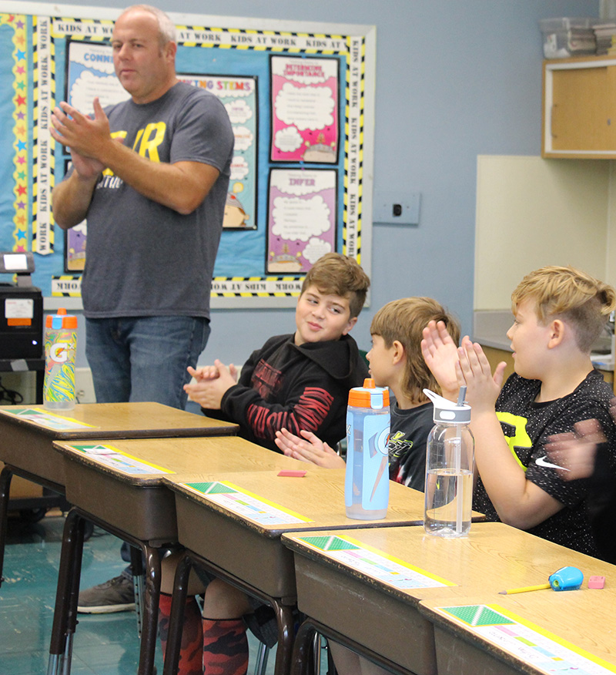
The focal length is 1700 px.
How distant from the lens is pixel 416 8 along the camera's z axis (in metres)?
7.62

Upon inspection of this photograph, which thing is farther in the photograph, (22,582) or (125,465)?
(22,582)

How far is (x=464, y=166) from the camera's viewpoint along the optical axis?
7.88 m

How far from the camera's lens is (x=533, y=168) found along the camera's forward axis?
8.06m

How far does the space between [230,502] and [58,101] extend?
4.47 m

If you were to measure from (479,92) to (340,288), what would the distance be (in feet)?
12.5

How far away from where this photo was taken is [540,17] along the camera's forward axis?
7.93 metres

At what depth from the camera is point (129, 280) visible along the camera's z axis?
4.80 metres

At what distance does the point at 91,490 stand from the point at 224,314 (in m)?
4.10

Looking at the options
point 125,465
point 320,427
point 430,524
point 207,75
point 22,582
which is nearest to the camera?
point 430,524

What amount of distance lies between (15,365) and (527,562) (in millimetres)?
3936

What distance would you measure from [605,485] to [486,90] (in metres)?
5.28

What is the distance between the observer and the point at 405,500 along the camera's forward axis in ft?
9.22

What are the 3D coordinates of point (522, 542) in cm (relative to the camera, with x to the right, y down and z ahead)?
(30, 29, 238)

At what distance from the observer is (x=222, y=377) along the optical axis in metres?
4.36

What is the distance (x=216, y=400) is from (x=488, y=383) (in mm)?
1629

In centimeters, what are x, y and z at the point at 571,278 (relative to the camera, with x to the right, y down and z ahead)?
(49, -11, 318)

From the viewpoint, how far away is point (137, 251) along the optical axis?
189 inches

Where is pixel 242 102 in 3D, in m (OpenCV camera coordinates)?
(-0.28, -1.00, 7.21)

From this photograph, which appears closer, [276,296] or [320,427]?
[320,427]

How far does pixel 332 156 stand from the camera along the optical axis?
7.44m

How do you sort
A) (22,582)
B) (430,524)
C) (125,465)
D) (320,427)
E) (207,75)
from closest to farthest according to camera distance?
(430,524) → (125,465) → (320,427) → (22,582) → (207,75)
